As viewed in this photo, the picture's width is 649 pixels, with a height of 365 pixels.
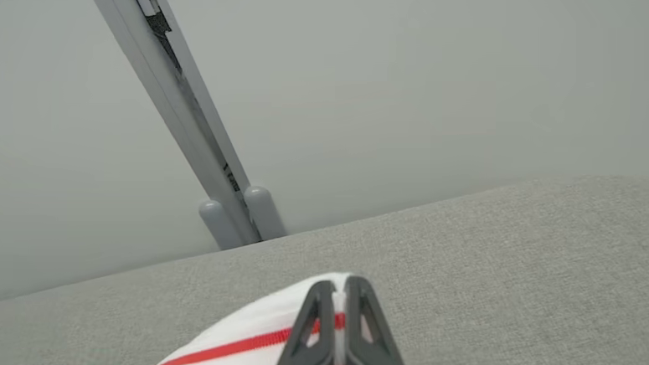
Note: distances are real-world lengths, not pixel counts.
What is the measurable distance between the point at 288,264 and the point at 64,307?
0.625 feet

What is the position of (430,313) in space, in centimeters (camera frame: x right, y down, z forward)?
(6.6, 8.1, 24.6)

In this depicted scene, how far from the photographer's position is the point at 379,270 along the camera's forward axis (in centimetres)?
28.6

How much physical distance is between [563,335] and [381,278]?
0.378 feet

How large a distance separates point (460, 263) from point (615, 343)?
100mm

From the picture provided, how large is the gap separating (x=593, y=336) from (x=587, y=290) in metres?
0.03

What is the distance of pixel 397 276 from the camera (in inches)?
10.89

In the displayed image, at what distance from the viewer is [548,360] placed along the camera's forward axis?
206mm

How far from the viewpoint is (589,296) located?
0.765 ft

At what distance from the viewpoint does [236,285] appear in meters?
0.30

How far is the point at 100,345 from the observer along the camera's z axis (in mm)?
283

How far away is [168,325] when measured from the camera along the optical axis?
28.5 centimetres

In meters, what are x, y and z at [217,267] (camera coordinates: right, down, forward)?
(-0.087, 0.069, 0.329)

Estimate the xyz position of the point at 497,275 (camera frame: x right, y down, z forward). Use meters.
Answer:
(0.113, 0.060, 0.260)

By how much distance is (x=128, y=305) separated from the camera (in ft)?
1.02

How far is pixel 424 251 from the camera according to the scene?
0.29m
